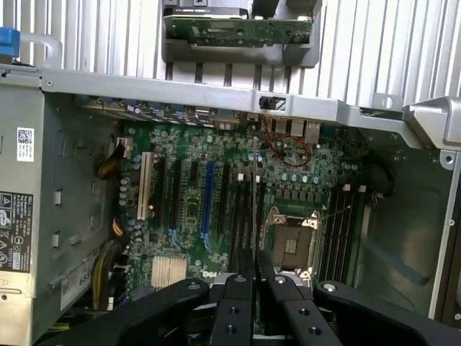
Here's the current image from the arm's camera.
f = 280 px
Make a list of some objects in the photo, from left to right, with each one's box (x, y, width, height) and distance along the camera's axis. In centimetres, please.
1. metal computer case: [42, 69, 419, 247]; 28.3 cm
2. blue plastic part: [100, 97, 15, 8]; 24.9 cm
3. green circuit board: [120, 122, 246, 174]; 36.5 cm
4. blue plastic part: [125, 99, 15, 8]; 24.4 cm
5. green circuit board: [164, 16, 148, 32]; 32.1 cm
6. blue plastic part: [169, 229, 12, 22]; 35.8 cm
7. blue plastic part: [201, 161, 14, 86]; 35.9 cm
8. blue plastic part: [320, 125, 18, 11]; 36.2 cm

